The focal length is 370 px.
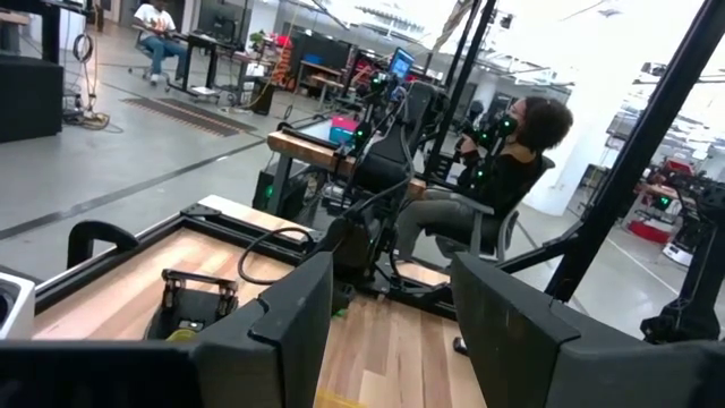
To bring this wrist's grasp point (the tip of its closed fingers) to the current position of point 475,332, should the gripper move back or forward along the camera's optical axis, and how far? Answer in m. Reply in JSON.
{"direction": "back", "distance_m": 0.022}

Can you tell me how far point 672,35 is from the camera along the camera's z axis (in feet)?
12.99

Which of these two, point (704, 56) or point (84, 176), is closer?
point (704, 56)

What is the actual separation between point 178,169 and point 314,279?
3.47m

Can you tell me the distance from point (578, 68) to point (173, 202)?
485.0cm

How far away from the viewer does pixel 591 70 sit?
4.49 metres

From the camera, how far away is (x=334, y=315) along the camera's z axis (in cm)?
62.3

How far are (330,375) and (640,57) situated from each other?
5.22 m

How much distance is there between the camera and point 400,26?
15.664 ft

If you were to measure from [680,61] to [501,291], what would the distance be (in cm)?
67.6

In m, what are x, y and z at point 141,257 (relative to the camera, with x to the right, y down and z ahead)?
(-0.373, 0.085, 0.607)

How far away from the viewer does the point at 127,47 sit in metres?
5.36

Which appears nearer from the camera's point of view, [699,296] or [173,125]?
[699,296]

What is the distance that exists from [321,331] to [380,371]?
19.49 inches

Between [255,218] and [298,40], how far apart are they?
15.960 feet

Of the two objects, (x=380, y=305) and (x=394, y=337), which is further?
(x=380, y=305)

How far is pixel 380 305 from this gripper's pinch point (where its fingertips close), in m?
0.61

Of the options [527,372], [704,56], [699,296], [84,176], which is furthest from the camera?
[84,176]

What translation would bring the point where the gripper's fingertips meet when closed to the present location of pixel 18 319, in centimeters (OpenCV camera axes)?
(-28.2, 6.9, 17.5)

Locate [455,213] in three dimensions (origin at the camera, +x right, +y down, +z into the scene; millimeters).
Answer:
(446, 33, 1796)

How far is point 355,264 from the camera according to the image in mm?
579

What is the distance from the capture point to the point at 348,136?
81.00 inches

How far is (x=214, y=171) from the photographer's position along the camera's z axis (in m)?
3.33

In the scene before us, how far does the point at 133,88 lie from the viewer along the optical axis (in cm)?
510.8

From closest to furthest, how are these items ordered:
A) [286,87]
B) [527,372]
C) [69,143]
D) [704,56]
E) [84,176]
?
[527,372] < [704,56] < [84,176] < [69,143] < [286,87]

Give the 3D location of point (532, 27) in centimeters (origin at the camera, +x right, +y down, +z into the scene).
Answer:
(213.5, -227.3, 461.4)

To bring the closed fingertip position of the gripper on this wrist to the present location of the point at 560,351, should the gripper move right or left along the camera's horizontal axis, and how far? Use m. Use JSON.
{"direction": "right", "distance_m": 0.021}
